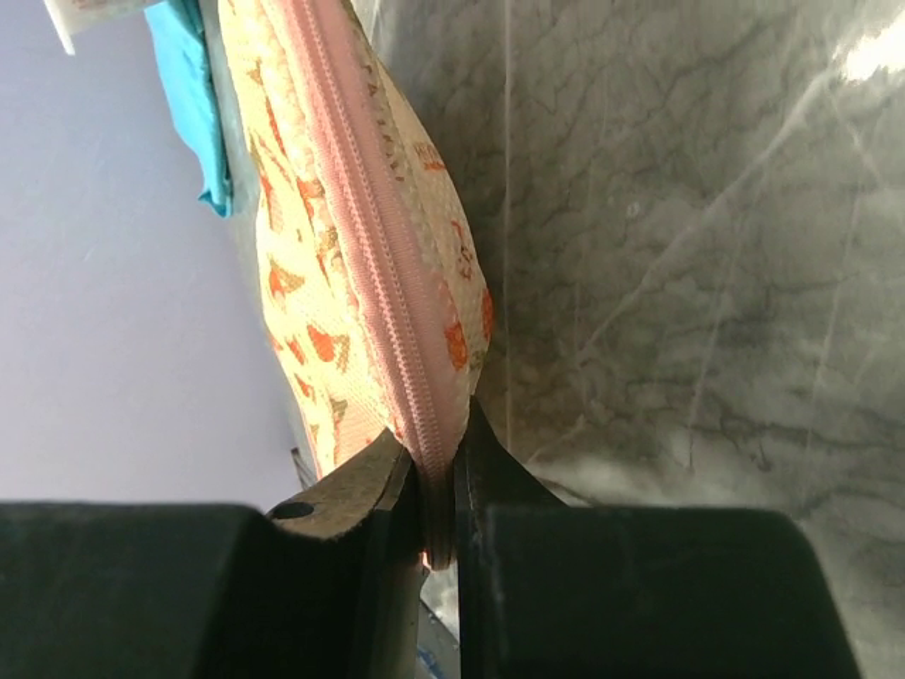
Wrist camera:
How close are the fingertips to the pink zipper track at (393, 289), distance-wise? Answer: 5.7 cm.
